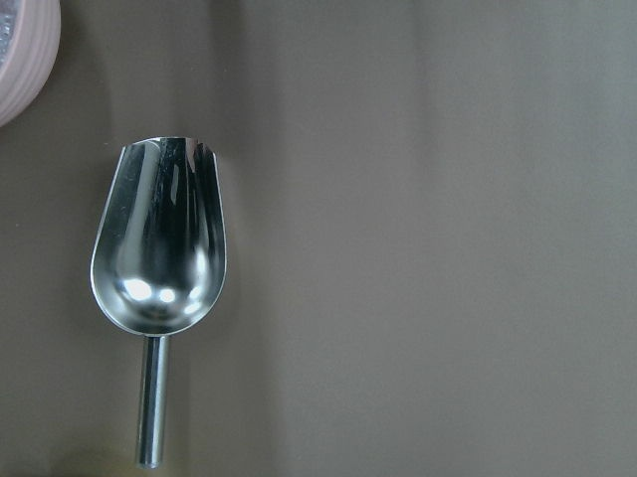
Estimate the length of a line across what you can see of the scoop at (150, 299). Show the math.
Actual size ≈ 8.7 cm
Edge pixels: (91, 286), (208, 312)
Size in pixels = sqrt((208 - 91)^2 + (312 - 286)^2) = 120 px
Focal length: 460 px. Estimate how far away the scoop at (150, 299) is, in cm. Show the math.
Depth = focal length * actual size / size in pixels = 460 * 8.7 / 120 = 33.3 cm
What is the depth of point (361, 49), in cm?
35.1
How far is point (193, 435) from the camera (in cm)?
38.5
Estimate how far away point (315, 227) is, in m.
0.366
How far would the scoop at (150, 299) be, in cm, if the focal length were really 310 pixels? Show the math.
Depth = focal length * actual size / size in pixels = 310 * 8.7 / 120 = 22.5 cm
